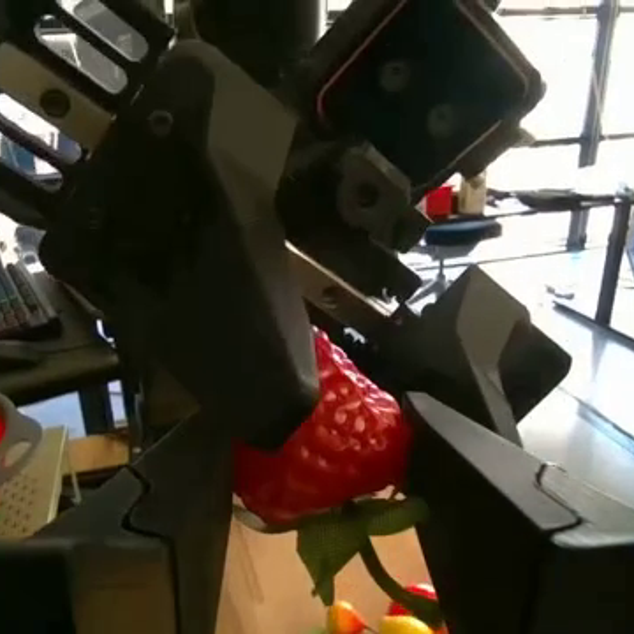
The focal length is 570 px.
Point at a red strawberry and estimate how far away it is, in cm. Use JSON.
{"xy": [339, 460], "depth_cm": 9.0}
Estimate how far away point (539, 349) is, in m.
0.174
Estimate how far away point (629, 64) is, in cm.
397.1
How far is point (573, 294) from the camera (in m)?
3.500
